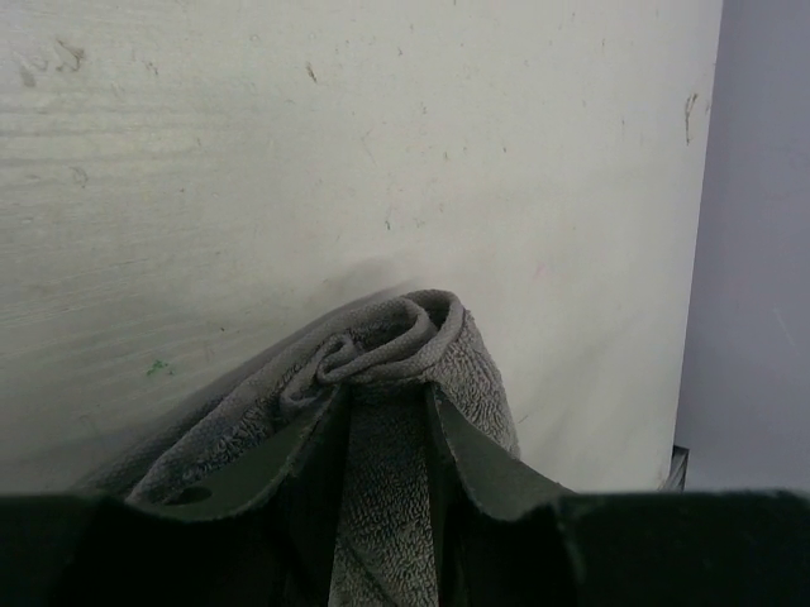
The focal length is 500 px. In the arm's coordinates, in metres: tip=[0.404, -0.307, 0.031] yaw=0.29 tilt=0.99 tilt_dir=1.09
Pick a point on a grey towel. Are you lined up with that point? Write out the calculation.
Grey towel: at (389, 347)
Spot straight below the gripper: (385, 388)
Gap right in the image: about -0.001 m
Gap up in the image: about 0.014 m
Image right, in the arm's axes = (cos(yaw), sin(yaw)) = (cos(0.29), sin(0.29)) = (0.958, 0.286)
Image up, in the arm's axes = (-sin(yaw), cos(yaw)) = (-0.286, 0.958)
Move = gap right * image right + gap up * image up = -0.001 * (0.958, 0.286) + 0.014 * (-0.286, 0.958) = (-0.005, 0.013) m
New position = tip + move = (0.404, -0.307) + (-0.005, 0.013) = (0.399, -0.294) m
Distance to move = sqrt((-0.005)^2 + 0.013^2) = 0.014 m
Lined up (within 0.02 m)? 0.014 < 0.02, so yes
